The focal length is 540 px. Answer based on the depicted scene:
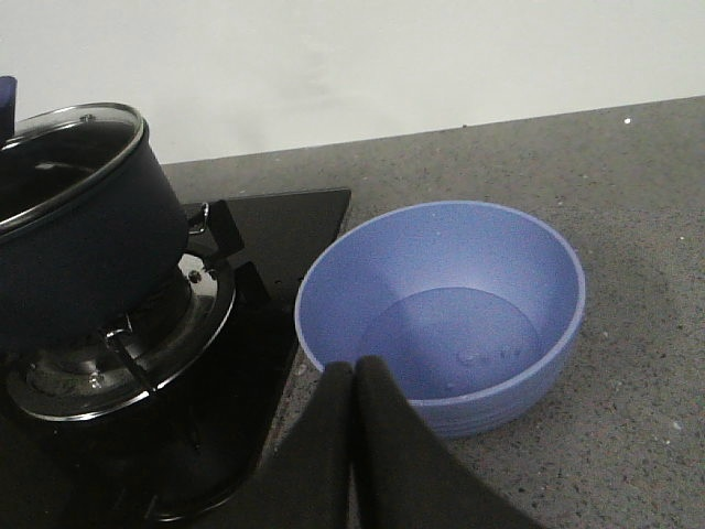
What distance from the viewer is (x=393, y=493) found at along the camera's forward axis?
0.220ft

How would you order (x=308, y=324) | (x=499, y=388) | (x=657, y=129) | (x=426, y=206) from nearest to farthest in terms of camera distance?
1. (x=499, y=388)
2. (x=308, y=324)
3. (x=426, y=206)
4. (x=657, y=129)

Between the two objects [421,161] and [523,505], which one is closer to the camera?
[523,505]

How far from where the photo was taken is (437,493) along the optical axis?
67mm

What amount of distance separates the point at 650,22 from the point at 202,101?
448mm

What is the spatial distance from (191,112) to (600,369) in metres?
0.496

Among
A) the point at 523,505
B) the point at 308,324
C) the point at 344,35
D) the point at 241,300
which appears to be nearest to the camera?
the point at 523,505

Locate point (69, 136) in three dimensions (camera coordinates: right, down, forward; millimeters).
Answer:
(-190, -77, 360)

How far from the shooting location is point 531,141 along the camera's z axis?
0.503 m

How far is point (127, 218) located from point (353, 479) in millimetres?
255

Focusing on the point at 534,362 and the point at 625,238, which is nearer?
the point at 534,362

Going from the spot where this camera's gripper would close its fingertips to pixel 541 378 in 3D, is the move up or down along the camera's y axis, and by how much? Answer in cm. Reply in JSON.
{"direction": "down", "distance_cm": 2.2}

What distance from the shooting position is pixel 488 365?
0.312 metres

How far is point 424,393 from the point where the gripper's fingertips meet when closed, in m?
0.199

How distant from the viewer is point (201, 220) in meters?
0.417

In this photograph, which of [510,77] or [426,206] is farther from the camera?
[510,77]

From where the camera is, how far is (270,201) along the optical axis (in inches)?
20.66

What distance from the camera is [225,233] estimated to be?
0.435 metres

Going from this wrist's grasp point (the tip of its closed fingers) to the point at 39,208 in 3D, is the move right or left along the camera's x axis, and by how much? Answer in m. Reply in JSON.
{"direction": "left", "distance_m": 0.163}

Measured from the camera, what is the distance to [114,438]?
341 mm

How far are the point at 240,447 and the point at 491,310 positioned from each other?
17.2 centimetres

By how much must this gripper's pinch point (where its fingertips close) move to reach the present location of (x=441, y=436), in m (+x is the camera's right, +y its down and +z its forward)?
(0.039, 0.056, 0.140)

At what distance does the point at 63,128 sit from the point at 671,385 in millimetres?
402

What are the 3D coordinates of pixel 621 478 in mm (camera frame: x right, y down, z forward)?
(124, 106, 255)

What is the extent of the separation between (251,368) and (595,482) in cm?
21.2

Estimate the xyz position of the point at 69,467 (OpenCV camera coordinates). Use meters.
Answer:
(-0.175, 0.131, 0.331)

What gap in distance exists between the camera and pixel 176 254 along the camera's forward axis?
361 mm
